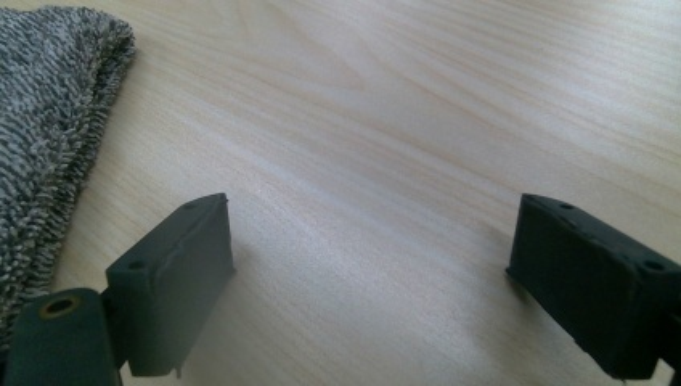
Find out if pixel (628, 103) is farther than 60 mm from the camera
Yes
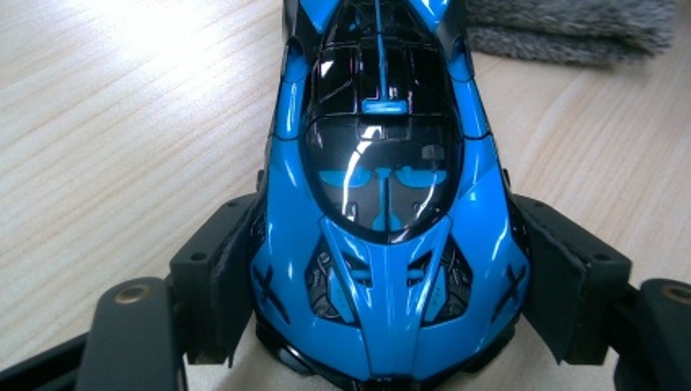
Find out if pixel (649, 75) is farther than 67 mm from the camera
Yes
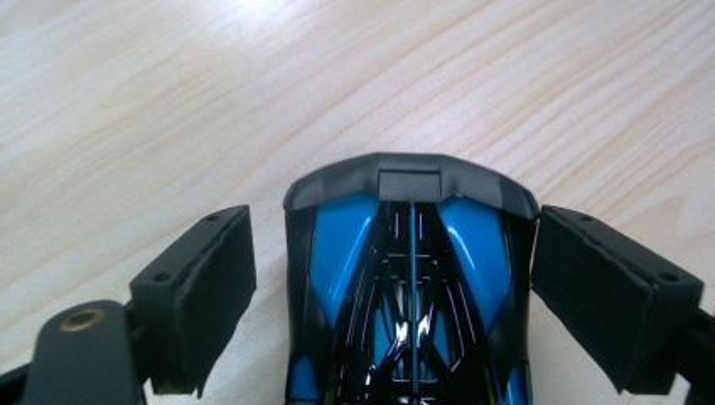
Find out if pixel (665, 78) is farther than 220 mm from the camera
No
